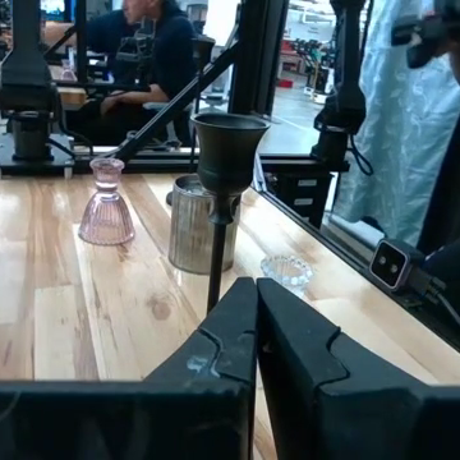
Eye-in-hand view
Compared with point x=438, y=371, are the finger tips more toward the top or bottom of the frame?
top
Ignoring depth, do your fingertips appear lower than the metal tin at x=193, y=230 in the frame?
yes
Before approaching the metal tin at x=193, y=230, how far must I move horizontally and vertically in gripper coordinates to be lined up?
4.0 centimetres to the left; 9.5 centimetres down
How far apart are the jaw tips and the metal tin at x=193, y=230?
roughly 34.6 centimetres
